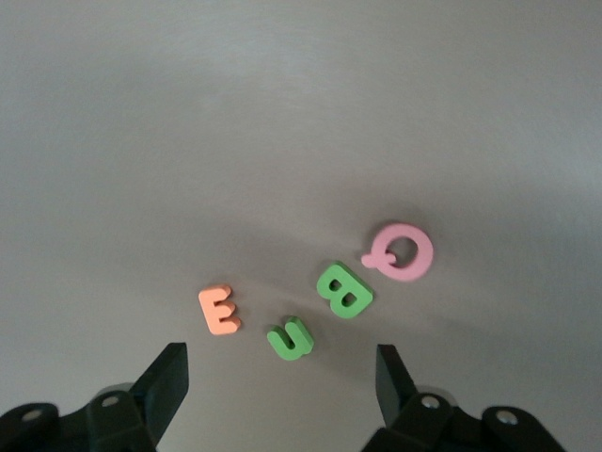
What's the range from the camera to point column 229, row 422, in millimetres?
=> Maybe 269 millimetres.
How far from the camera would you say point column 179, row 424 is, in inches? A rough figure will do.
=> Maybe 11 inches.
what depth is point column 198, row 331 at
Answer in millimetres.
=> Depth: 254 millimetres.
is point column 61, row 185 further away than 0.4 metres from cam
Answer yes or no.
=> No
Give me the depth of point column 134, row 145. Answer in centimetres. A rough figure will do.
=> Depth: 23 centimetres.
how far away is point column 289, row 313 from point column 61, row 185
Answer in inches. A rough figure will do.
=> I'd say 7 inches.
